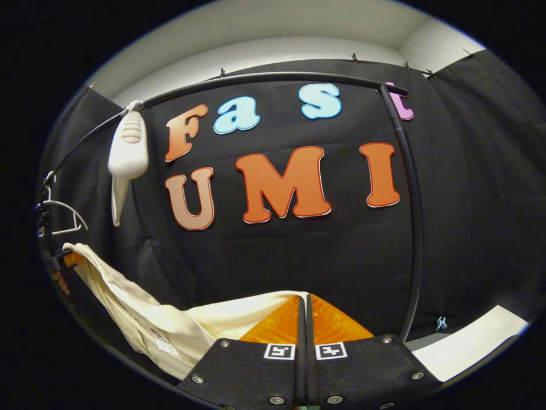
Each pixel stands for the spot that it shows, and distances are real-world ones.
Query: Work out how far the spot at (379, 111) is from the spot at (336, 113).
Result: 24.3 cm
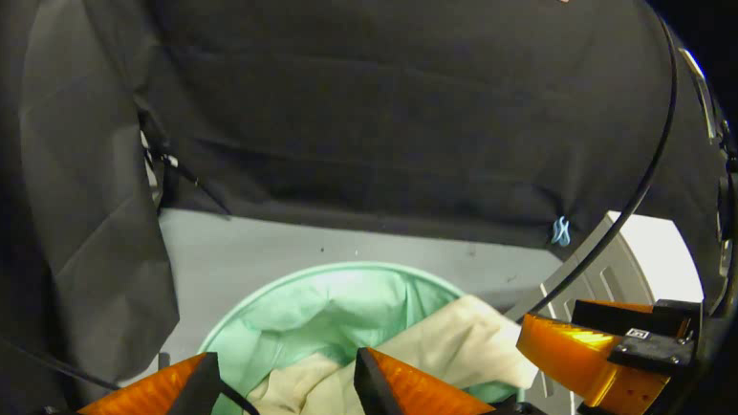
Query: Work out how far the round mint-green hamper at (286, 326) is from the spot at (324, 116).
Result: 66.2 cm
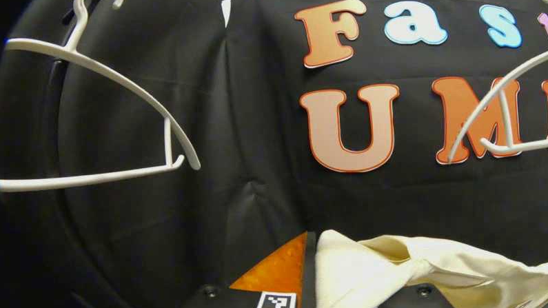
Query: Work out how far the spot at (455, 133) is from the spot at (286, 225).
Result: 68.1 cm
